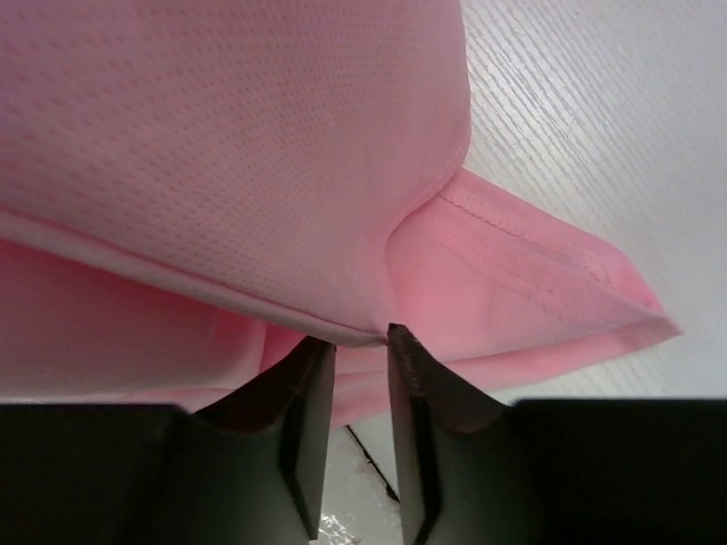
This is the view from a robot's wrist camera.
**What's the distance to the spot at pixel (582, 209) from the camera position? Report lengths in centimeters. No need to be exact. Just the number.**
20

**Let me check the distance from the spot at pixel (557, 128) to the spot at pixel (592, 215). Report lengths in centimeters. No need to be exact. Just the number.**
4

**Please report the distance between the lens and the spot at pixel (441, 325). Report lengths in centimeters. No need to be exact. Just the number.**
20

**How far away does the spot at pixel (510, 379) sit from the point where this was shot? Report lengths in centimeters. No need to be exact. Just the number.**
20

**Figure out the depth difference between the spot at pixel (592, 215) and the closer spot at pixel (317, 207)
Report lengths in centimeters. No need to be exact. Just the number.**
8

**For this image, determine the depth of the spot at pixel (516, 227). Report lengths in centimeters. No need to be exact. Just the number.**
20

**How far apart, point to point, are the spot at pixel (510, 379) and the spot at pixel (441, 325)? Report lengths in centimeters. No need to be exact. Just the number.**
4

